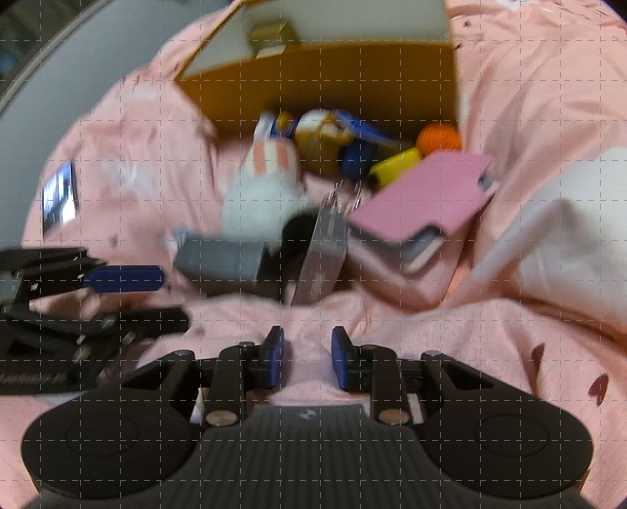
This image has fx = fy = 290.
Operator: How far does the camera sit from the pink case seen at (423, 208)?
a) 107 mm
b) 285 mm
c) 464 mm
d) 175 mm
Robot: d) 175 mm
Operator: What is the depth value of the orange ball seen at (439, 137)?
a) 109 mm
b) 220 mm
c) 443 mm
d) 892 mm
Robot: b) 220 mm
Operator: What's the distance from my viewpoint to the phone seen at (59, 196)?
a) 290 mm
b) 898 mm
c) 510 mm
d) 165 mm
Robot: a) 290 mm
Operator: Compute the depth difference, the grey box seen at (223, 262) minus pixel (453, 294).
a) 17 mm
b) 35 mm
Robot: b) 35 mm
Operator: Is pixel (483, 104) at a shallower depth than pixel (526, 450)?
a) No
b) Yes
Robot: a) No
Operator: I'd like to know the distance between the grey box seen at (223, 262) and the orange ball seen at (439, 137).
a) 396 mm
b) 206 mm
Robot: b) 206 mm
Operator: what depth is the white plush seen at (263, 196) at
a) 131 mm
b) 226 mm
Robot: b) 226 mm
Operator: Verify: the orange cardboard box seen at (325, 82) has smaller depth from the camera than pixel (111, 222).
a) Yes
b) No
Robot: a) Yes
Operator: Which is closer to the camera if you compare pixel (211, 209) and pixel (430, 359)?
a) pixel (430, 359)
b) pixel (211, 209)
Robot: a) pixel (430, 359)
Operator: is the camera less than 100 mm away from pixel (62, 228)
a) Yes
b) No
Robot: b) No
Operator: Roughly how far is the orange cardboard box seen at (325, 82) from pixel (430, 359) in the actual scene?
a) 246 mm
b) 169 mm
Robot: a) 246 mm
